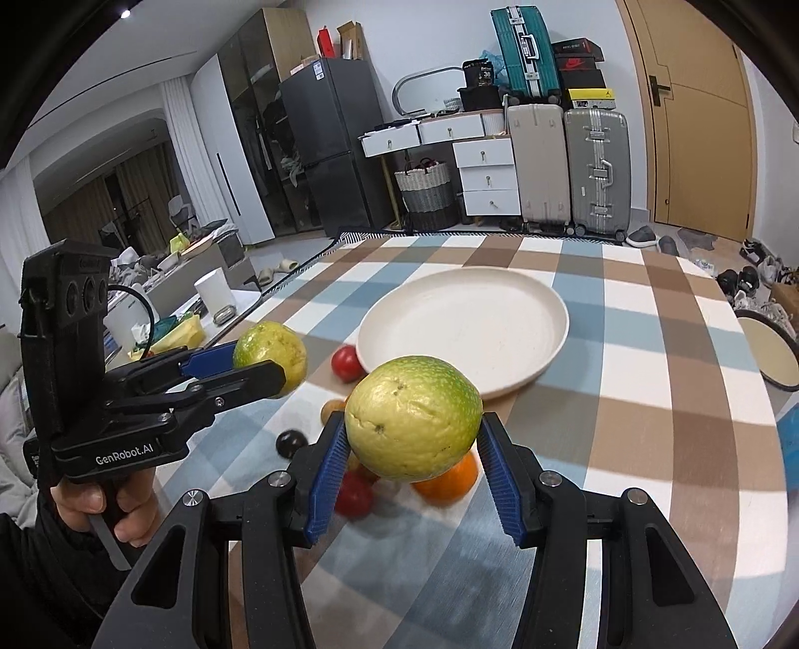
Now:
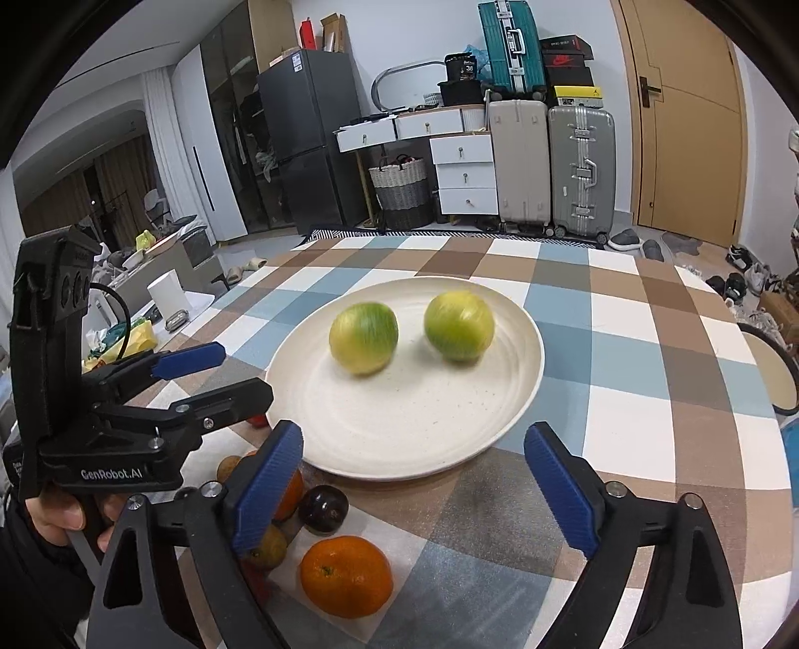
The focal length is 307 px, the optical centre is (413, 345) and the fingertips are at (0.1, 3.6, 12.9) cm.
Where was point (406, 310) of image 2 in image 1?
[458, 294]
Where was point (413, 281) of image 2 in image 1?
[461, 271]
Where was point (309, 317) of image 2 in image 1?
[378, 301]
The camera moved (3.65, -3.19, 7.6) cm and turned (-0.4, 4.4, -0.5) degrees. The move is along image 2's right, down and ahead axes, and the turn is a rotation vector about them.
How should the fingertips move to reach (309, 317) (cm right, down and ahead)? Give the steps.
In image 1: (378, 301)
Lens distortion: too large to triangulate
Estimated depth: about 28.0 cm
Right of the camera: about -10.0 cm
Down from the camera: about -2.7 cm
From the fingertips = (right, down, depth) - fingertips = (-10.0, -2.7, 28.0) - (0.1, 3.6, 12.9) = (-10.1, -6.3, 15.1) cm
Between the fingers? no
